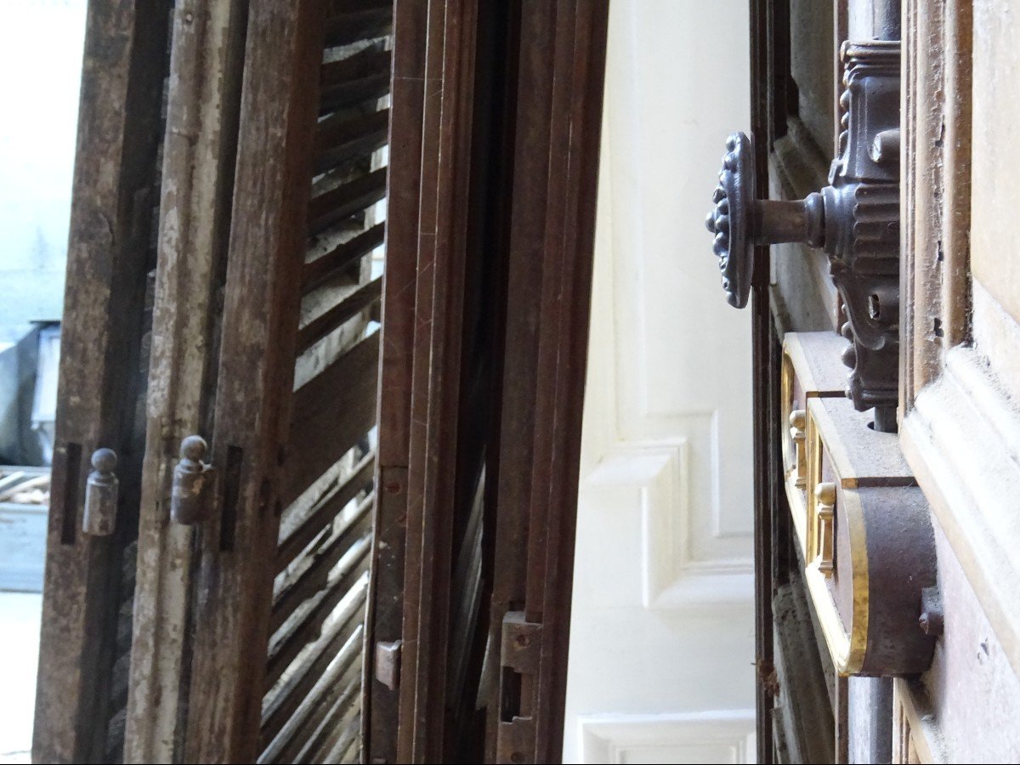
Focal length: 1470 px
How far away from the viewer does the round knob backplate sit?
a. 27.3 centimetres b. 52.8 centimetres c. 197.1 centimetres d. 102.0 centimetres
b
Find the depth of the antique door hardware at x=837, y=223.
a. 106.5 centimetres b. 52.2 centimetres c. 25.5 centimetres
b
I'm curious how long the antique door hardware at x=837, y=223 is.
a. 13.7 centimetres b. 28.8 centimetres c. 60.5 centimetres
a
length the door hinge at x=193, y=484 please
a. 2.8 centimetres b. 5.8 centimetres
b
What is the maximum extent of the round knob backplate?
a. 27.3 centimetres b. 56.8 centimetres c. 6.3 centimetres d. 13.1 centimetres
c
